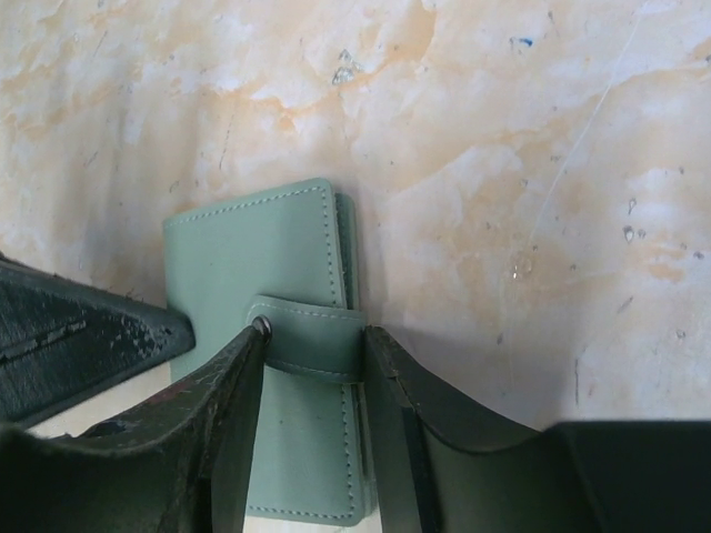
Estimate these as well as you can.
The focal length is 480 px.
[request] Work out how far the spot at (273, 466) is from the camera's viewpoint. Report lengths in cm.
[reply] 15.6
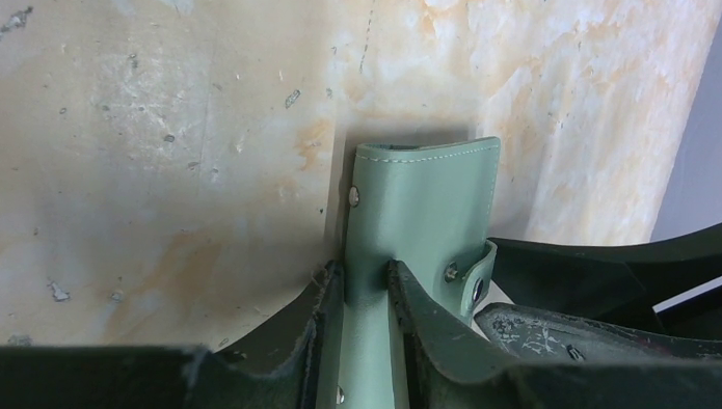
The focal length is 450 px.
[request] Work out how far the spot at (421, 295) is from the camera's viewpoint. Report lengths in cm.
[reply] 11.1
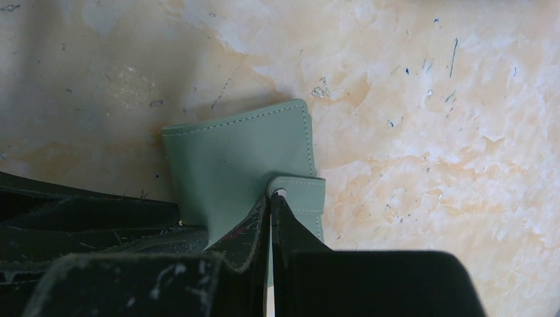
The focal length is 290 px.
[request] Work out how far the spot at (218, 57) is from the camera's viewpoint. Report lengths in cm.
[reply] 14.0
